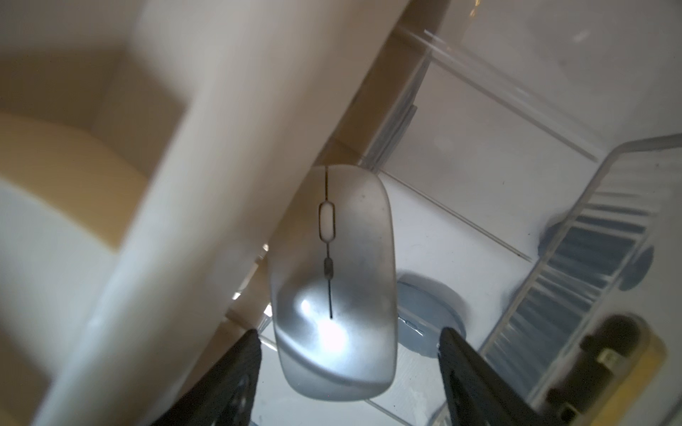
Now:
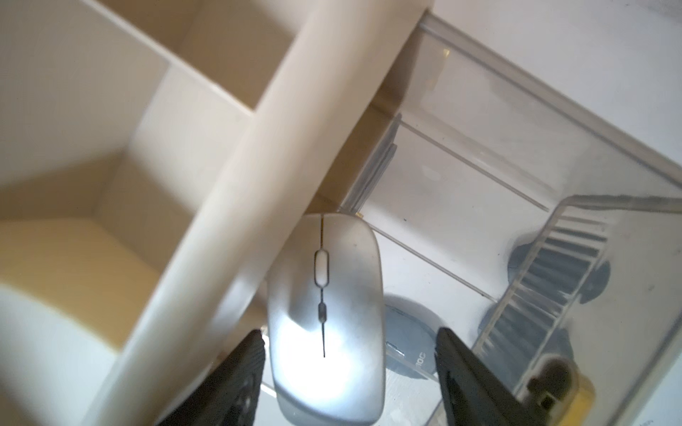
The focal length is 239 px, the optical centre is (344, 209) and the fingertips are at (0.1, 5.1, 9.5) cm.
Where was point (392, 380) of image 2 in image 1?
[406, 357]
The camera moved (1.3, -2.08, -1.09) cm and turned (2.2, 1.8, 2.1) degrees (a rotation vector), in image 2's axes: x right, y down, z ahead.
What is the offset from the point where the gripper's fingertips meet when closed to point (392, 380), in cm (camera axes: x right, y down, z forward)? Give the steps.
In image 1: (406, 357)
Lens distortion: small, but non-square pixels can throw off triangulation
Depth ≈ 29.2 cm
Right of the camera ≈ 5.9 cm
Down from the camera ≈ 19.4 cm
From the fingertips = (right, down, depth) - fingertips = (5.9, 19.4, 29.2) - (0.1, 5.1, 9.5) = (5.8, 14.3, 19.7) cm
Between the fingers? no
